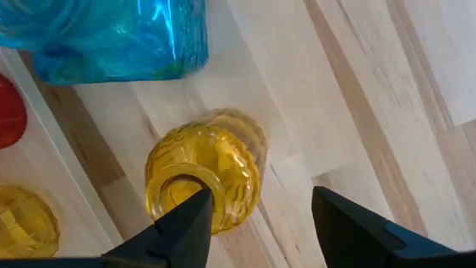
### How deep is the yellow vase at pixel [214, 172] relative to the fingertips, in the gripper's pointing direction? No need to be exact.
2 cm

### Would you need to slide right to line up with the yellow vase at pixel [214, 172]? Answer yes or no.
No

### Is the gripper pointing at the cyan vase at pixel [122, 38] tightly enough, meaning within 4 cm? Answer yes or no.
No

